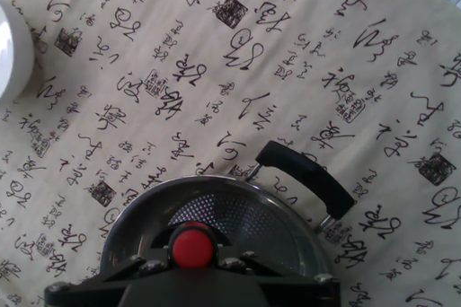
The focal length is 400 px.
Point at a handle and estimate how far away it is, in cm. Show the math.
Location: (278, 157)
Endpoints: (264, 147), (349, 208)
Apparent size = √((349 - 264)² + (208 - 147)²) = 105 px
Real size ≈ 10.3 cm
Depth = focal length · real size / apparent size = 400 · 10.3 / 105 = 39.2 cm
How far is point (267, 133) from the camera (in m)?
0.52
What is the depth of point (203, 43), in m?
0.52
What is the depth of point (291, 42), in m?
0.49
